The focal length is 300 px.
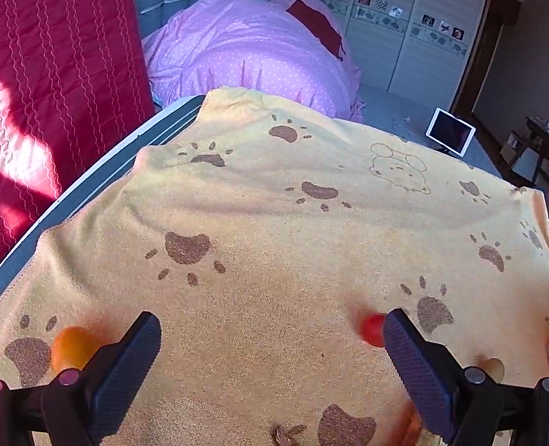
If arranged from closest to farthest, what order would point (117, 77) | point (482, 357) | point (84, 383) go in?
point (84, 383) → point (482, 357) → point (117, 77)

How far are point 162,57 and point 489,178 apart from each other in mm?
1250

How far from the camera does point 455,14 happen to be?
2431mm

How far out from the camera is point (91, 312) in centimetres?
19.9

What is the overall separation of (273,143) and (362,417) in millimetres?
352

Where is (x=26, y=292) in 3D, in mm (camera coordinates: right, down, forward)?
(-212, 58, 190)

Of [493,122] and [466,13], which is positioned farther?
[493,122]

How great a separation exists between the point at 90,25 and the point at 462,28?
374.7 cm

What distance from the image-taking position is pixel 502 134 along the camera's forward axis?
320.5cm

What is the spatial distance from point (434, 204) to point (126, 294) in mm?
385

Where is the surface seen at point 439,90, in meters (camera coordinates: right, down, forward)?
(2.028, -1.641, 3.084)

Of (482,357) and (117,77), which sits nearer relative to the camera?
(482,357)

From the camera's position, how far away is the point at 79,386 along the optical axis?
2.36 inches

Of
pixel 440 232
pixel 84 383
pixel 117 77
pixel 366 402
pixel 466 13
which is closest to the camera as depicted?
pixel 84 383

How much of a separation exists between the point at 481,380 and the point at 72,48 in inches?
39.76

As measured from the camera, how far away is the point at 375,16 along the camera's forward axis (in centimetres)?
283.9

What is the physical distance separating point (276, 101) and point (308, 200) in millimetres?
242

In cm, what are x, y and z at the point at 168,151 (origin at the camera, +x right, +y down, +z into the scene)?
(-13.1, -8.9, 35.2)

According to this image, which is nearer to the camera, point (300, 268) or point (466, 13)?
point (300, 268)

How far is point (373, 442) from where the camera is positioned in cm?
16.3

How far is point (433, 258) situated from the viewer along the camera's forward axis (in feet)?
0.983

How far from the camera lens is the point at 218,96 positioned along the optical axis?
43.9 cm

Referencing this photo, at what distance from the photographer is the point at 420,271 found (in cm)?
28.6
